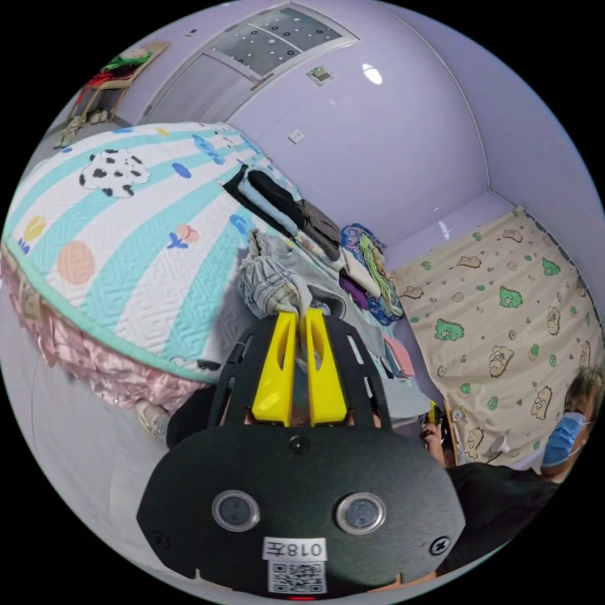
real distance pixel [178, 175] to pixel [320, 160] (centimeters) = 167
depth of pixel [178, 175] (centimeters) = 39
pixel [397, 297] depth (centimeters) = 185
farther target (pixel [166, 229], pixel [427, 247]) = pixel [427, 247]
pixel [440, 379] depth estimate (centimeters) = 126
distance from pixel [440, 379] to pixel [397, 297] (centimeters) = 99
